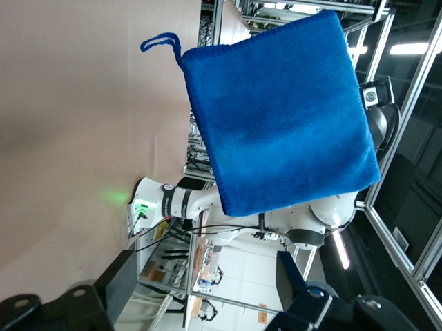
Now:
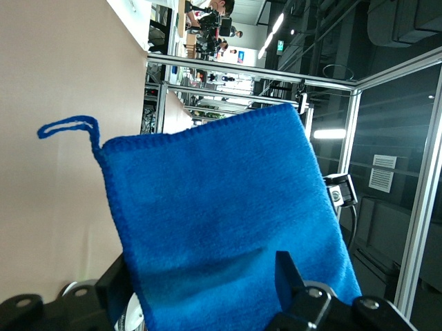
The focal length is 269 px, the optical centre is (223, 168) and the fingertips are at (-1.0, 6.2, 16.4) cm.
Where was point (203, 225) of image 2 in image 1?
[255, 114]
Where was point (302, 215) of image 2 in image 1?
[333, 109]
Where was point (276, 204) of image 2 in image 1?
[312, 99]
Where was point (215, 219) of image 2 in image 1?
[264, 109]
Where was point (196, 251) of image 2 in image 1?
[250, 131]
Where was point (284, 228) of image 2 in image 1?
[317, 118]
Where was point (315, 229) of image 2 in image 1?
[344, 121]
